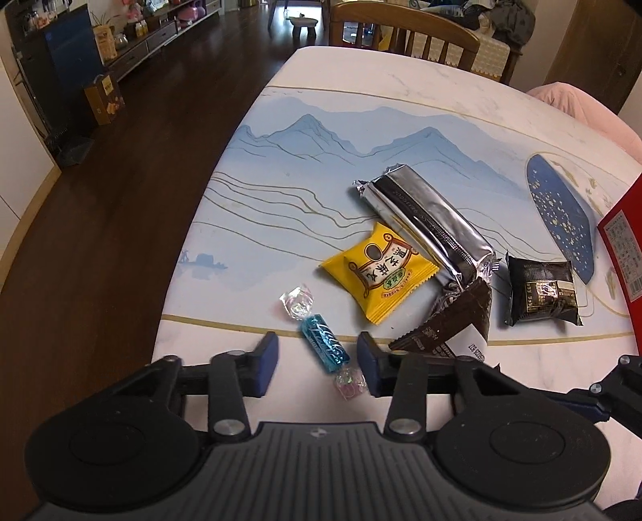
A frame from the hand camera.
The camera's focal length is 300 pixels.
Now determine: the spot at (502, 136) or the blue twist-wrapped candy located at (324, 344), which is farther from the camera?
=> the spot at (502, 136)
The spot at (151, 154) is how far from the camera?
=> 130.6 centimeters
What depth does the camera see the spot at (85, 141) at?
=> 133.5 centimeters
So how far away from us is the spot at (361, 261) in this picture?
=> 17.5 centimeters
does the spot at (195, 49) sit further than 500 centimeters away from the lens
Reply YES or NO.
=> NO
